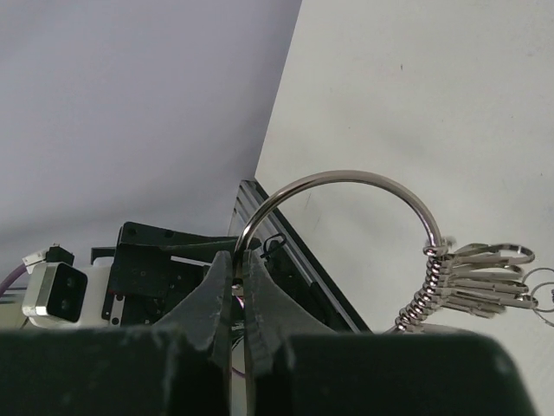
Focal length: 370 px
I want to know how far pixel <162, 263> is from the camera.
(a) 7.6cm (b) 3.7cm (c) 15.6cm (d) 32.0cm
d
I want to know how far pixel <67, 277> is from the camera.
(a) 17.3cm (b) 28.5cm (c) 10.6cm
b
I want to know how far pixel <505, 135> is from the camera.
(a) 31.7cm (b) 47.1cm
a
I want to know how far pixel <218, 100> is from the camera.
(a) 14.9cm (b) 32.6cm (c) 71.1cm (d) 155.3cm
c
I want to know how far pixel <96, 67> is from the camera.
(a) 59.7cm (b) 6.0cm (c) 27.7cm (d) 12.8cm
a
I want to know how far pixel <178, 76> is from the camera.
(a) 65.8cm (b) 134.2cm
a
